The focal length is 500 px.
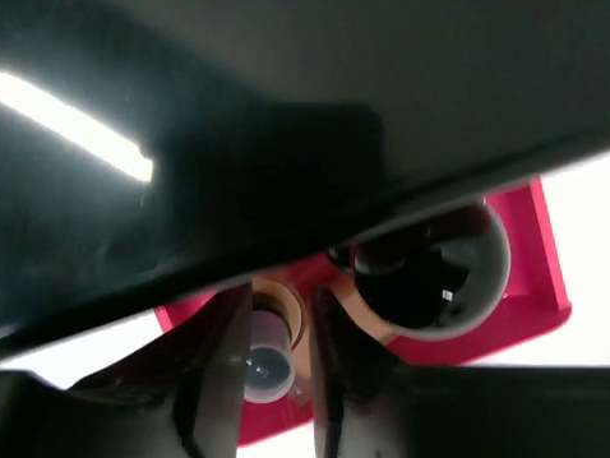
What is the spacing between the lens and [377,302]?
0.321 ft

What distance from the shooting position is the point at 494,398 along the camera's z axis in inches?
1.29

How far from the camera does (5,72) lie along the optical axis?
0.201ft

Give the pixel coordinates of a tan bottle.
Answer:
(278,308)

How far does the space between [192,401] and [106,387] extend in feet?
0.044

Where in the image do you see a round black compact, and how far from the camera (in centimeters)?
[431, 278], 9.2 centimeters

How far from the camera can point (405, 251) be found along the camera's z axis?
0.302 feet

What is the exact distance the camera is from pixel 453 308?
0.092 m

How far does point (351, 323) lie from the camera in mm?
108

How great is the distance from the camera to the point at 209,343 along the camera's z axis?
0.095 m

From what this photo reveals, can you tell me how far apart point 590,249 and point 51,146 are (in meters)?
0.270

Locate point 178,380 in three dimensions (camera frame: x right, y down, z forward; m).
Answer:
(-0.019, 0.023, 0.074)

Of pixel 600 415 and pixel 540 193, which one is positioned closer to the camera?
pixel 600 415

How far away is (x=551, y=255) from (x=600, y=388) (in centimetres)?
21.0

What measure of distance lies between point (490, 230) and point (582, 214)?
0.202 m

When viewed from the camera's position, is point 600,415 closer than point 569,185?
Yes

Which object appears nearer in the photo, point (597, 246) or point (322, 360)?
point (322, 360)

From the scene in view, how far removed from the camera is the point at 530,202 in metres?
0.224

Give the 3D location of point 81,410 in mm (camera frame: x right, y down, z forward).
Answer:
(-19, 16, 42)
